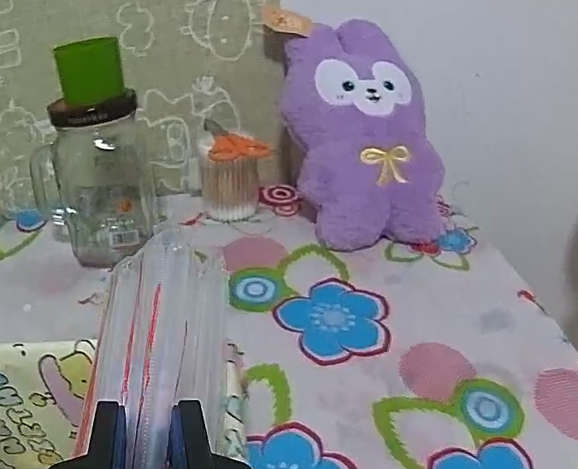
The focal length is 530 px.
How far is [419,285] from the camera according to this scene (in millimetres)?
407

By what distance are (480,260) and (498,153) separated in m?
0.234

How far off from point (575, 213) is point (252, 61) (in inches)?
20.03

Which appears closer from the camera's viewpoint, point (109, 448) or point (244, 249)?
point (109, 448)

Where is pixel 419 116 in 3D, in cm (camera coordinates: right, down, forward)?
(12.3, -10.7, 46.6)

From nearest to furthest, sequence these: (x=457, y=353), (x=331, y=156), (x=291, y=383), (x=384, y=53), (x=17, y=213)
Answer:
1. (x=291, y=383)
2. (x=457, y=353)
3. (x=331, y=156)
4. (x=384, y=53)
5. (x=17, y=213)

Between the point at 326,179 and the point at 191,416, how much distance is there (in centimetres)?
35.2

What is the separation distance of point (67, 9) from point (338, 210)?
316 millimetres

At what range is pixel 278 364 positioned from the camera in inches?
12.91

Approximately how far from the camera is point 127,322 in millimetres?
147

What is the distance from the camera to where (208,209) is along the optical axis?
1.645 feet

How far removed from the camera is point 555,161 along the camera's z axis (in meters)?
0.645

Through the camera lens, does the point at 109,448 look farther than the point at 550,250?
No

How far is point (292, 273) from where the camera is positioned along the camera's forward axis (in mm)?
419

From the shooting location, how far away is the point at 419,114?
0.466 metres

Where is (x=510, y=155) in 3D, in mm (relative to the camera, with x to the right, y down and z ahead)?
(286, -102, 626)

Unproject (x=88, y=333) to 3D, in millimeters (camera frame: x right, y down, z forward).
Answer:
(-141, 70, 349)

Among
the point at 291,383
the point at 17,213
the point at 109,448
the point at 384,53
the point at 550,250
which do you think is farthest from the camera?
the point at 550,250

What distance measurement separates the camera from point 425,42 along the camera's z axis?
0.539 m

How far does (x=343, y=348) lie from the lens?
344 millimetres

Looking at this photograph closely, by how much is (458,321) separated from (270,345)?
5.55 inches

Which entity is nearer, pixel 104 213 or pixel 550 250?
pixel 104 213

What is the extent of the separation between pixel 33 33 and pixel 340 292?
37.4 cm
